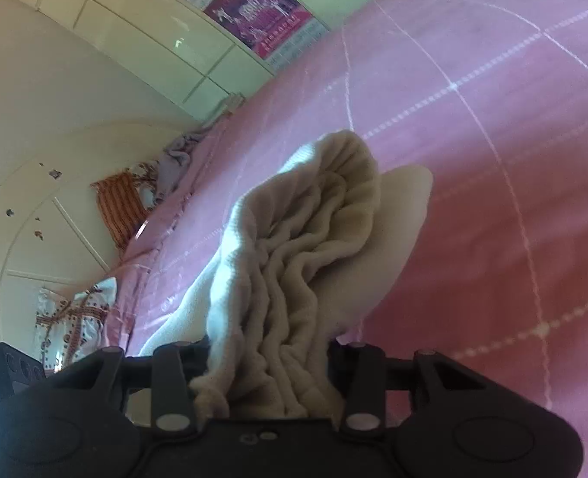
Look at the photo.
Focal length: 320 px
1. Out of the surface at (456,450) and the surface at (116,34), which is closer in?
surface at (456,450)
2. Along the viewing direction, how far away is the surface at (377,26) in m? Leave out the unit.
0.656
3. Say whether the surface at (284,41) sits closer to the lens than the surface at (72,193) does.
nope
